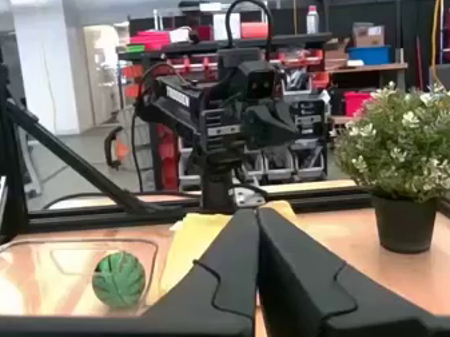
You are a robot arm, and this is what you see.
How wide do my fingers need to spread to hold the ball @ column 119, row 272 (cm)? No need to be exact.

Around 6 centimeters

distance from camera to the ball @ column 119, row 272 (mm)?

Around 478 millimeters

